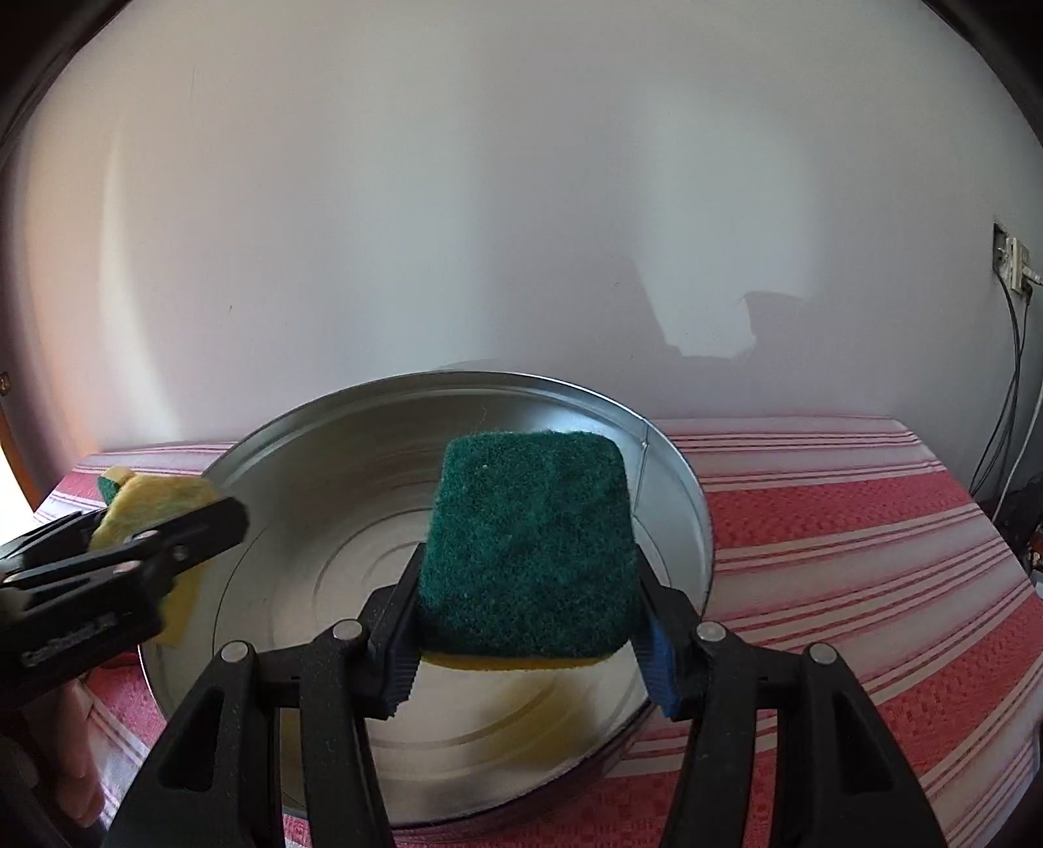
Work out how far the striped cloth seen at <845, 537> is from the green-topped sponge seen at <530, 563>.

about 21.2 centimetres

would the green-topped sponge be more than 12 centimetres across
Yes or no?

no

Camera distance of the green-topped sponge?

about 9.4 centimetres

